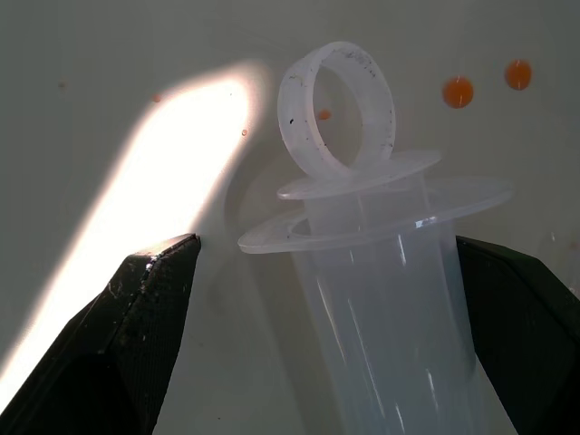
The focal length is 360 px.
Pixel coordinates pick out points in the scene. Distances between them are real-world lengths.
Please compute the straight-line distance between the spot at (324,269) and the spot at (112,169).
Just about 64 millimeters.
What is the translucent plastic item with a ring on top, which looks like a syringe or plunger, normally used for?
An item like that is normally used for pushing out or drawing up a liquid or soft material.
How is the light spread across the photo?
The light is uneven, with a very bright, washed-out streak on the left and a dimmer grey surface around it.
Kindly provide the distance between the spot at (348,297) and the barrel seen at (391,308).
Just about 10 millimeters.
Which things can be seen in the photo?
A translucent plastic item with a ring on top, two black gripper fingers, and some orange drops on a pale surface are in view.
